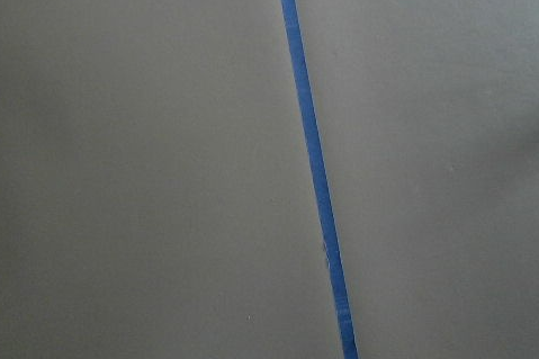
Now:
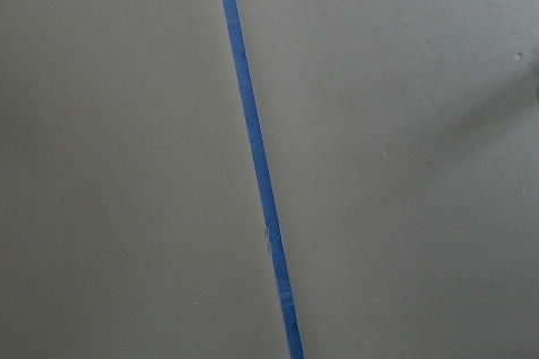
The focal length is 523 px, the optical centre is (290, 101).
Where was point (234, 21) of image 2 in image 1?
[293, 26]
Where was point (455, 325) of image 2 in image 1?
[521, 349]
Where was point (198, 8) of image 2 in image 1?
[256, 12]
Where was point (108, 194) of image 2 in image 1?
[162, 203]
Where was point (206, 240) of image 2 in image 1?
[261, 253]
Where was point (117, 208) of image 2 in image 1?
[171, 218]
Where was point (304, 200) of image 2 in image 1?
[364, 215]
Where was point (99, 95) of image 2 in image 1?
[153, 101]
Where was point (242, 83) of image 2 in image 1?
[301, 91]
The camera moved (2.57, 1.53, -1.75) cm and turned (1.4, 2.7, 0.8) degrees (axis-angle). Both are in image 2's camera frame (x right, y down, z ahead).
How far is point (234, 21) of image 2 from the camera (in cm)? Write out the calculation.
In image 1: (293, 26)
Lens distortion: small
With the camera's turn undone = (293, 26) rotated by (-1.4, -2.7, -0.8) degrees = (267, 39)
Parallax in x = 267 - 234 = 33 px
Pixels from centre = 267 - 290 = -23 px
Depth = (focal length · move right - pixels from centre · move ahead) / parallax = (523 · 2.57 - (-23) · (-1.75)) / 33 = (1344.11 - 40.25) / 33 = 1303.86 / 33 = 39.5 cm
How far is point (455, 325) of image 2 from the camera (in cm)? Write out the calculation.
In image 1: (521, 349)
Lens distortion: small
With the camera's turn undone = (521, 349) rotated by (-1.4, -2.7, -0.8) degrees = (498, 357)
Parallax in x = 498 - 455 = 43 px
Pixels from centre = 498 - 290 = 208 px
Depth = (focal length · move right - pixels from centre · move ahead) / parallax = (523 · 2.57 - 208 · (-1.75)) / 43 = (1344.11 - (-364)) / 43 = 1708.11 / 43 = 39.7 cm
